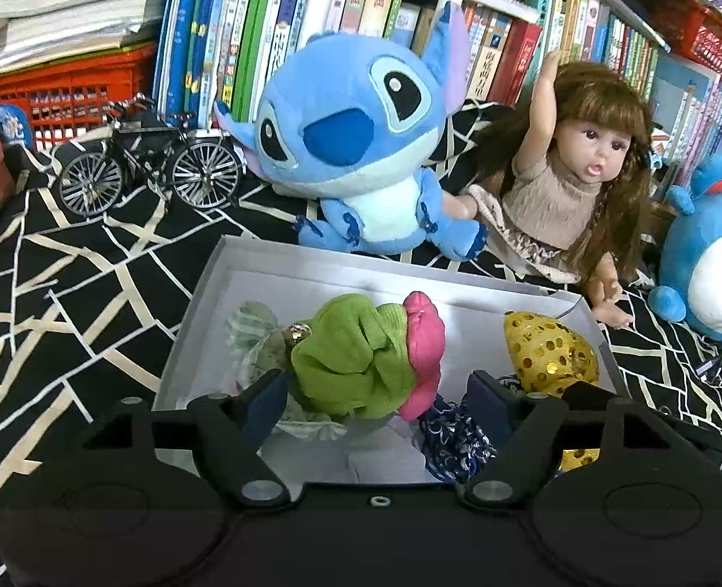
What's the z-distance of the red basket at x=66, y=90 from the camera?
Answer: The red basket at x=66, y=90 sits about 0.258 m away.
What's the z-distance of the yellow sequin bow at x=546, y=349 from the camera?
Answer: The yellow sequin bow at x=546, y=349 sits about 0.203 m away.
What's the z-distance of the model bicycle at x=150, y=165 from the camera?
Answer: The model bicycle at x=150, y=165 sits about 0.312 m away.
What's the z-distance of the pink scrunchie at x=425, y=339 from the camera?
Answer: The pink scrunchie at x=425, y=339 sits about 0.170 m away.
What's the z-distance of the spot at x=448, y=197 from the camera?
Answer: The spot at x=448, y=197 sits about 0.341 m away.
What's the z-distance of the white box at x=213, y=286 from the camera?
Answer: The white box at x=213, y=286 sits about 0.250 m away.
